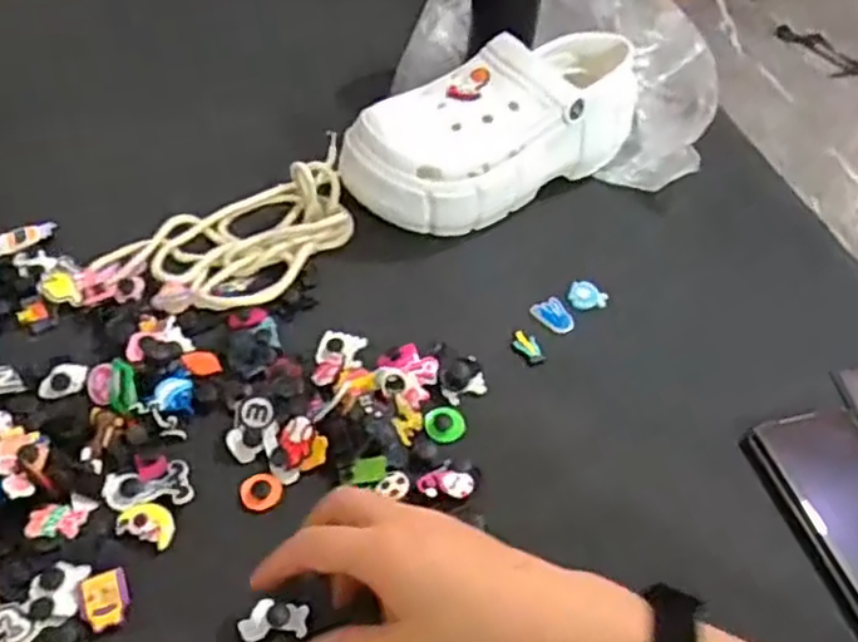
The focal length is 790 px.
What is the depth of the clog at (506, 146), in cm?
59.5
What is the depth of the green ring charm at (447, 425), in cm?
48.1
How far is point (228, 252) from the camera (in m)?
0.55
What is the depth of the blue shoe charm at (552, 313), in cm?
54.7
